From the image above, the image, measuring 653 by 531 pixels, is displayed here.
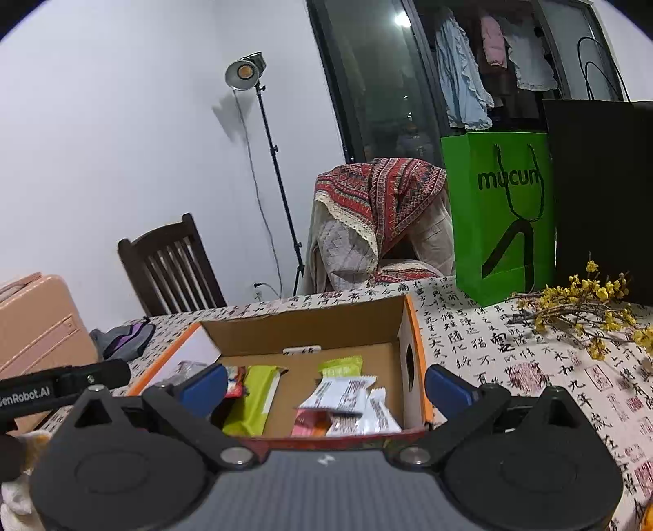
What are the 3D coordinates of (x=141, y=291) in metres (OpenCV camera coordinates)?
(-0.598, -0.010, 0.842)

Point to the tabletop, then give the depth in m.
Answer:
(531, 368), 0.294 m

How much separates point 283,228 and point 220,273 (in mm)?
524

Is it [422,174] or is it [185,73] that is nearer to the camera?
[422,174]

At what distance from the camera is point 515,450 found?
0.05 m

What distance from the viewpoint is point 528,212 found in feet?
1.27

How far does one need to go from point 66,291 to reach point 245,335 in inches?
16.24

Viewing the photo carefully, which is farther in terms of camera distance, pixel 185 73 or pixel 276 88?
pixel 276 88

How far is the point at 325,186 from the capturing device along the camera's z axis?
1.11 m

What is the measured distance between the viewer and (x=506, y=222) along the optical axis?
39.4cm

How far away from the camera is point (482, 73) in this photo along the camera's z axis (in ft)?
5.89

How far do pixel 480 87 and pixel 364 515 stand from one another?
266.8 centimetres

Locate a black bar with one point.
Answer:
[61, 388]

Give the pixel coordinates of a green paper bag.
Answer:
(504,213)

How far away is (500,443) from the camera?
2.12 inches

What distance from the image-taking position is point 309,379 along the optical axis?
15.12 inches

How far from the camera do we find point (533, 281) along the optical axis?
43.6 cm

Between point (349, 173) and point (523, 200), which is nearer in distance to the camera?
point (523, 200)

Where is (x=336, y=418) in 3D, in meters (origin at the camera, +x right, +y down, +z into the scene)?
(0.008, 0.109, 0.254)

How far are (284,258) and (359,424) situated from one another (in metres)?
1.63
